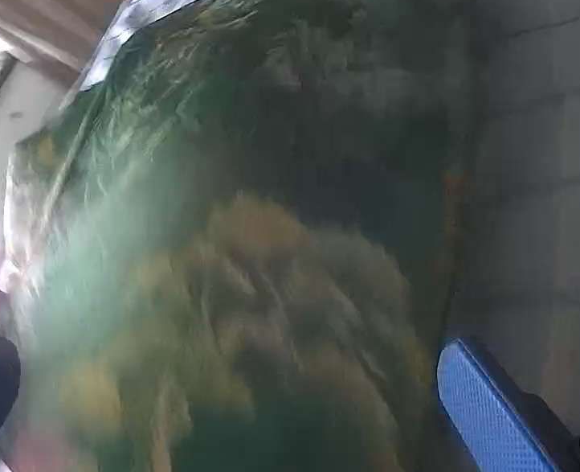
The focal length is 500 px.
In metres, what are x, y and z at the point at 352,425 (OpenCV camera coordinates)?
(0.020, 0.057, 0.142)

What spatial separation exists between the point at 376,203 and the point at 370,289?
1.16 inches

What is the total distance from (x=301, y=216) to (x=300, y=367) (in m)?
0.05

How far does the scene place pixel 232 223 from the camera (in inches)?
6.25

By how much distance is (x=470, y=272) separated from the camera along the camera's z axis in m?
0.18

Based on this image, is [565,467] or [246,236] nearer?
[565,467]

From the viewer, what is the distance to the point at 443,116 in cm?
17.9

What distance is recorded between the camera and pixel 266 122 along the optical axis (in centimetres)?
16.9

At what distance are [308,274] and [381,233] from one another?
0.03m

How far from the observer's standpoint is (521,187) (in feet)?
0.60

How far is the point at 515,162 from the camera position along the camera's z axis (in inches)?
7.48

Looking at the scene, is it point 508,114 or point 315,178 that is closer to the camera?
point 315,178

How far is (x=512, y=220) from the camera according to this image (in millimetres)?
181

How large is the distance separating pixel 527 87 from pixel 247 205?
0.455 ft

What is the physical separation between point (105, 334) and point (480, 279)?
0.14m

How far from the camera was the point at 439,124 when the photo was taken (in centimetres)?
17.8

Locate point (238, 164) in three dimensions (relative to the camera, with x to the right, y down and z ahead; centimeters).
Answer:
(-1.7, -2.4, 16.4)

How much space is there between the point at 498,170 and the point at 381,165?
6.2 cm

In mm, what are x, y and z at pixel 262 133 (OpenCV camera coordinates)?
(-9, -35, 167)

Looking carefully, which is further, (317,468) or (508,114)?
(508,114)

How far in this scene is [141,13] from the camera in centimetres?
73.5

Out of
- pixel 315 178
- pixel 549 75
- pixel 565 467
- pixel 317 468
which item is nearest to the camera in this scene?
pixel 565 467

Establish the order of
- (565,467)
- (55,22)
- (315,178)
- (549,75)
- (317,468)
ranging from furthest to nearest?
(55,22), (549,75), (315,178), (317,468), (565,467)
